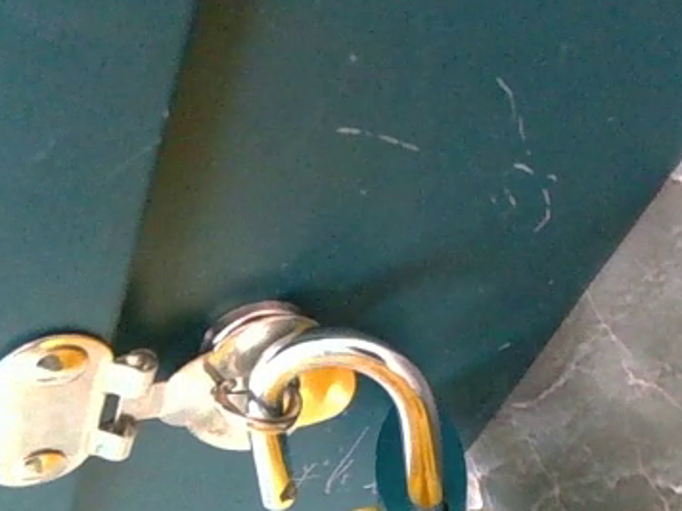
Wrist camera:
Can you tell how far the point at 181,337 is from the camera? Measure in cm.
7.9 cm
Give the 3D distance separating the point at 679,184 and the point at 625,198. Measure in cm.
0.7 cm
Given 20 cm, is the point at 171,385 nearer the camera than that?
yes
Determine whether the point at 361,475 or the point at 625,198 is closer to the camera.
the point at 625,198
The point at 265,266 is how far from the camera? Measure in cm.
7.6 cm
